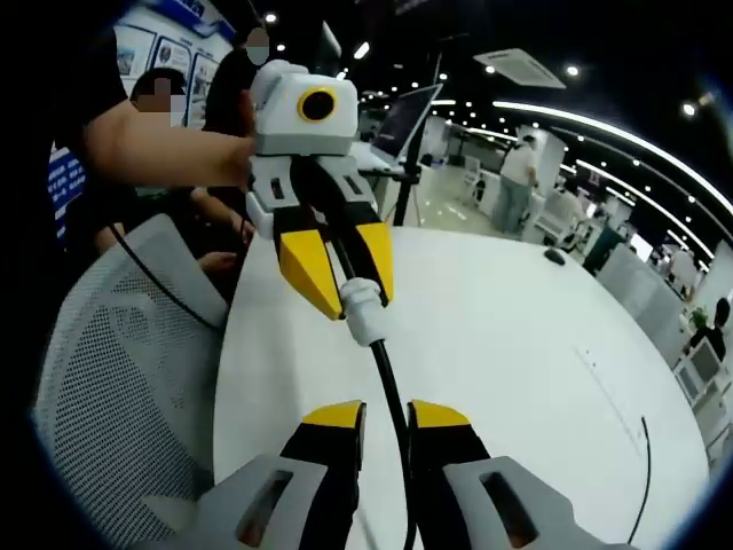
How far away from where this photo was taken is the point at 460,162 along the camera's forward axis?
16.455 ft

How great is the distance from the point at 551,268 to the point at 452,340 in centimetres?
59.4

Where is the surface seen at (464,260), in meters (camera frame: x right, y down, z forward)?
(0.206, -0.057, 0.538)

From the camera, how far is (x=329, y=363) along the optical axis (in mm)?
260

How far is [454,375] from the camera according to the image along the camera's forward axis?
0.900 ft

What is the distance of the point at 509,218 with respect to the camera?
129.96 inches

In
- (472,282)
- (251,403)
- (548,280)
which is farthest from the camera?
(548,280)

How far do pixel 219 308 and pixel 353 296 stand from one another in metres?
0.265

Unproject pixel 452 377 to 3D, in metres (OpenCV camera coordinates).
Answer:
(0.094, 0.113, 0.272)

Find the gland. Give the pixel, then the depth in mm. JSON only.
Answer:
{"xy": [361, 306], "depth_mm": 108}

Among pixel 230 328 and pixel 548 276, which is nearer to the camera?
pixel 230 328

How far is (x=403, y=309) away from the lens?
359mm

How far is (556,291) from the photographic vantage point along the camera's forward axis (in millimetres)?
528

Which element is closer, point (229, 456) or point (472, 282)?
point (229, 456)

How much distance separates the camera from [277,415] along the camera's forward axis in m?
0.195

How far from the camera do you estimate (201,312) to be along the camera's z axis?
0.787 ft

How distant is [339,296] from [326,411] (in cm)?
5.4

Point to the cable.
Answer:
(391, 378)

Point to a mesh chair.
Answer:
(126,354)

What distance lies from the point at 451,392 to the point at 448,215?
3.612 meters
